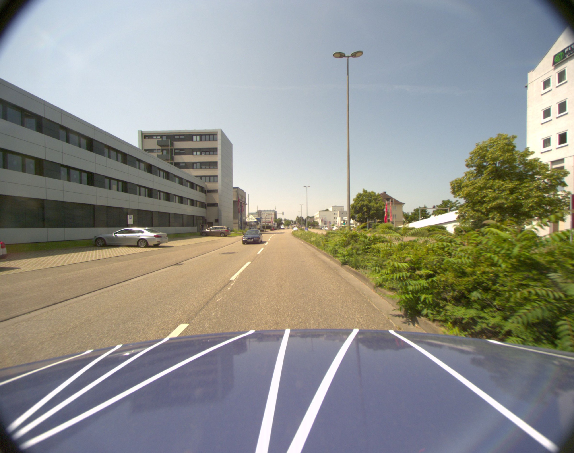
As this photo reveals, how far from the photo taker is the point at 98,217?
20027 mm

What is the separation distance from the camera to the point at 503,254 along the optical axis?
228cm

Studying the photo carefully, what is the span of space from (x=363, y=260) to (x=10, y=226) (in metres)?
22.9

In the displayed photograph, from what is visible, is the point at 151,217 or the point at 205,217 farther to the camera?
the point at 205,217

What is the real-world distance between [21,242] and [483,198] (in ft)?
113

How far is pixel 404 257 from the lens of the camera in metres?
3.80

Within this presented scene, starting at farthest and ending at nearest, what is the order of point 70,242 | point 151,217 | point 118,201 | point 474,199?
point 151,217 > point 118,201 > point 474,199 > point 70,242

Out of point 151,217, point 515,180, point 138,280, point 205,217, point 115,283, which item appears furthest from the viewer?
point 205,217

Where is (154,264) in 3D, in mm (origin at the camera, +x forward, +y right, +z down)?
(9616, -6367, 1699)

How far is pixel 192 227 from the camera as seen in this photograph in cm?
3861

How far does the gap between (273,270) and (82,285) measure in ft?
19.2

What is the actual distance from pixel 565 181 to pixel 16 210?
44806 millimetres

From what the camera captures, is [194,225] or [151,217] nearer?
[151,217]

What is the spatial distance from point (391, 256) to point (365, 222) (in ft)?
160

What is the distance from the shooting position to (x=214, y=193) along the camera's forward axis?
156ft

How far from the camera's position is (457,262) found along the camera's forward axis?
3284 mm

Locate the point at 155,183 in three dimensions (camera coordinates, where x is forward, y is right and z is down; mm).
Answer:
(28203, -18539, -6279)

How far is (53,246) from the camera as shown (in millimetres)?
13527

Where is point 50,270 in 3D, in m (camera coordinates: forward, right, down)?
(8.07, -9.51, 1.65)

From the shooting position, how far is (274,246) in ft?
55.3

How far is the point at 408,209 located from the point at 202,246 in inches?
2109

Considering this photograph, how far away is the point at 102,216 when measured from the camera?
20.5 meters

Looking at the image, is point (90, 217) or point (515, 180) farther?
point (90, 217)
